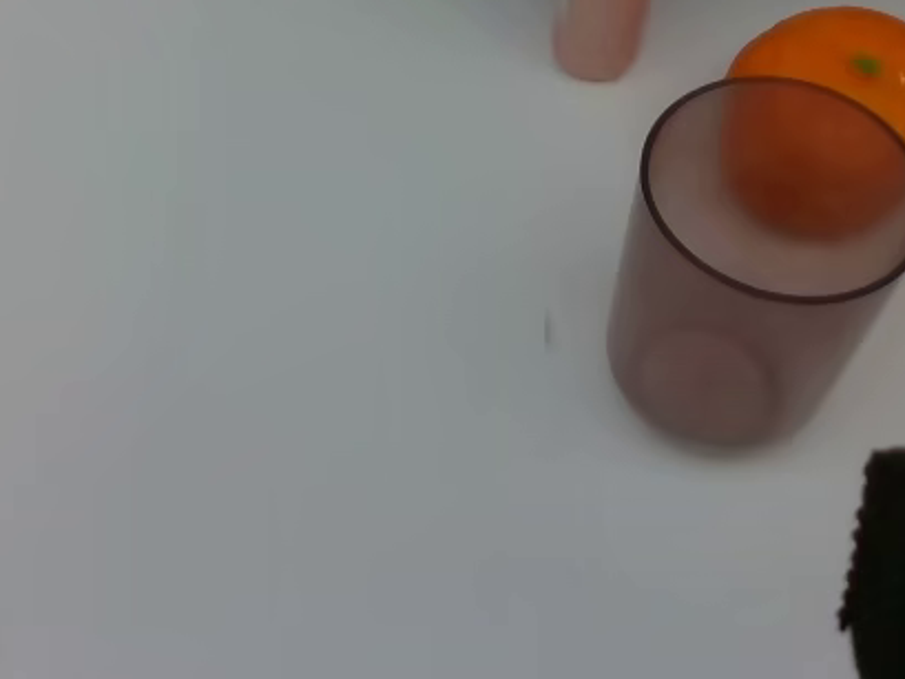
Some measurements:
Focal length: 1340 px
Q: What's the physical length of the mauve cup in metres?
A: 0.105 m.
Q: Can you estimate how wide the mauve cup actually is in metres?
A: 0.064 m.
